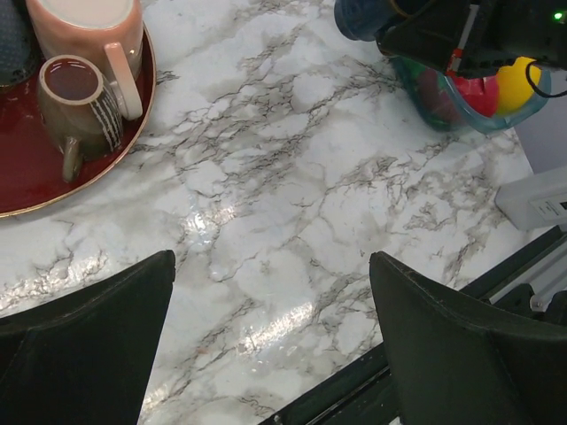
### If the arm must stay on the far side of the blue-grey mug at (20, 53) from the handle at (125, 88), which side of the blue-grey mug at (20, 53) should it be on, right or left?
Left.

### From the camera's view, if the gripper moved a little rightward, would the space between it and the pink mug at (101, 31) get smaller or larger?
Larger.

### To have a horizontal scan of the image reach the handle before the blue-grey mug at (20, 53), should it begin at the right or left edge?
Right.

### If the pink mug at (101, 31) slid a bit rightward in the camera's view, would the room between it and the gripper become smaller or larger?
Smaller.

